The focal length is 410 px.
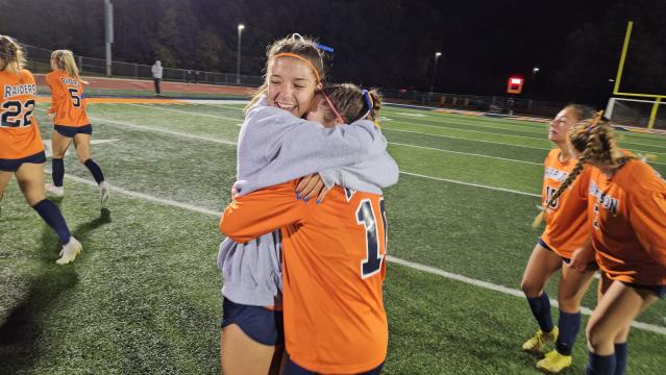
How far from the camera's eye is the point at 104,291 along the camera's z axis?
3.53 metres

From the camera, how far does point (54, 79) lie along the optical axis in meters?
5.49

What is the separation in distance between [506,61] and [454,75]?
36.7ft

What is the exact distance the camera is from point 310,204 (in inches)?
53.2

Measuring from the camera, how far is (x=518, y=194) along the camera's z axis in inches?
316

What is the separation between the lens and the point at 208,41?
48219 millimetres

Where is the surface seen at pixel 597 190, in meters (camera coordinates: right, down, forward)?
(1.72, 0.02, 2.65)

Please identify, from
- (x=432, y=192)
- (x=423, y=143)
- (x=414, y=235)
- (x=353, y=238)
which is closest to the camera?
(x=353, y=238)

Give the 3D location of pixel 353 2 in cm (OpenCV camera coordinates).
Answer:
(358, -3174, 7019)

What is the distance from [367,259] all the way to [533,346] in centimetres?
254

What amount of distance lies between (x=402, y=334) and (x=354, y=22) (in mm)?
69757

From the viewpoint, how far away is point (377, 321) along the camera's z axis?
1.50m

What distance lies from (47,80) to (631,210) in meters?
6.51

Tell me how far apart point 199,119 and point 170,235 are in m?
10.1

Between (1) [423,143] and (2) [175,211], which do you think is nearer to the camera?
(2) [175,211]

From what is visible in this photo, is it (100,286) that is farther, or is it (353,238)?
(100,286)

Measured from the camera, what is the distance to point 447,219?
614cm

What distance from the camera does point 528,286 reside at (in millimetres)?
3275

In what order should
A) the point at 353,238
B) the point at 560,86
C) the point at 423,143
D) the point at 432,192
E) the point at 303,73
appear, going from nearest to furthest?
the point at 353,238
the point at 303,73
the point at 432,192
the point at 423,143
the point at 560,86

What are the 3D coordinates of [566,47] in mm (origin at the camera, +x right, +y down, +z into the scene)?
(32027, -19231, 56125)

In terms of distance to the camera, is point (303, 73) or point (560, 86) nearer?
point (303, 73)

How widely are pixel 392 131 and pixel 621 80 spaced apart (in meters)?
43.3

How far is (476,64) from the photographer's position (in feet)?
251
